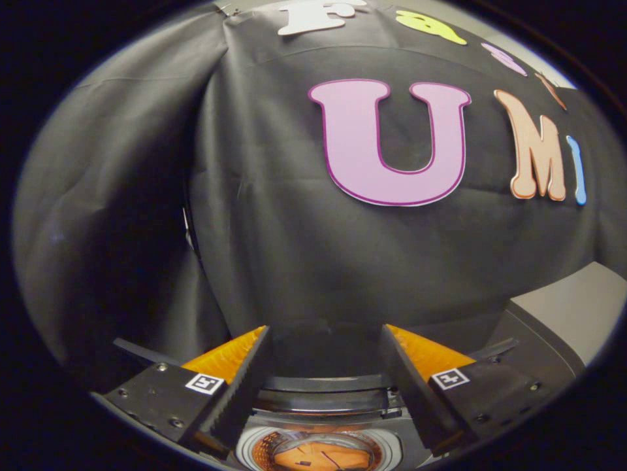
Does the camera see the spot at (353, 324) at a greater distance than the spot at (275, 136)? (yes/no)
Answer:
yes
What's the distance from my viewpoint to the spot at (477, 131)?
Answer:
10.0 in
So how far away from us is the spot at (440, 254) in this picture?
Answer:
12.7 in
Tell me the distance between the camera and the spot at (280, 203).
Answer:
13.4 in
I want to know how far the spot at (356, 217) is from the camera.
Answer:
13.1 in
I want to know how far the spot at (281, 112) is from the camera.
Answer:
12.0 in
